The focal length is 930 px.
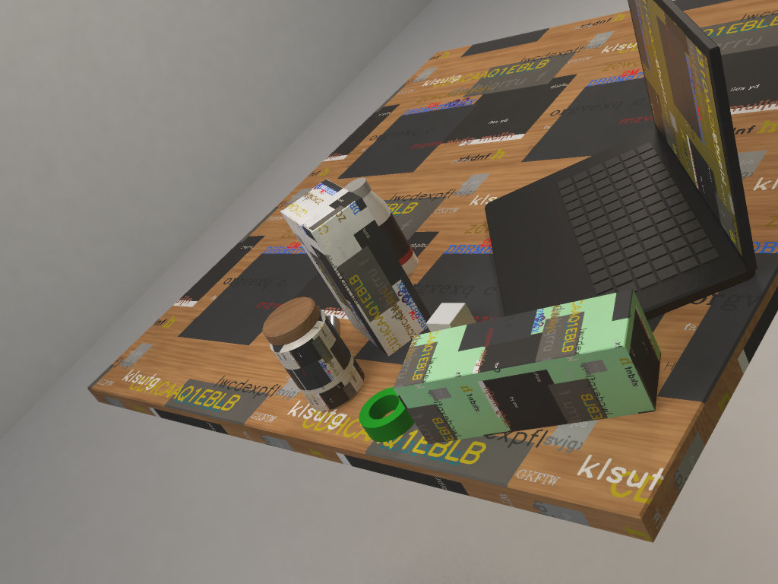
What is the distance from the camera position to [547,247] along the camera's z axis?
3.176ft

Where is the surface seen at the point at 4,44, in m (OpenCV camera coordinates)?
(-1.353, -0.869, 3.257)

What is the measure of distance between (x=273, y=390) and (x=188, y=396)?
142 millimetres

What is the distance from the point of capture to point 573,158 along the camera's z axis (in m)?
1.13

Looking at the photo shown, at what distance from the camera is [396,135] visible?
58.25 inches

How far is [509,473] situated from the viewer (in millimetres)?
745

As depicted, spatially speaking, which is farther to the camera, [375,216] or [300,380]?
[375,216]

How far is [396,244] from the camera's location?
1074 mm

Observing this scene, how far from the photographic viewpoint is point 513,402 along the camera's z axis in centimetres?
76.0

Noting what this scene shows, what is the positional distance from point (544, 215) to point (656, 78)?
0.18m

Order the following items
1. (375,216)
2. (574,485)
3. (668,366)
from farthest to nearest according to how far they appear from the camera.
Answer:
1. (375,216)
2. (668,366)
3. (574,485)

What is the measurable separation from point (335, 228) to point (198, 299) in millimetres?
491

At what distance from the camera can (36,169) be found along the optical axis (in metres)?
3.33

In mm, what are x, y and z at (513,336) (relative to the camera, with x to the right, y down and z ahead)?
(103, 37, 765)

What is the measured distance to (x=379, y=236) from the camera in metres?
0.93

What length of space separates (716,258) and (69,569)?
6.601 feet

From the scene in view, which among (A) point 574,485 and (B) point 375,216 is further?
(B) point 375,216

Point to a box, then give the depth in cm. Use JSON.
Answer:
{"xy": [358, 265], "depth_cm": 92.4}
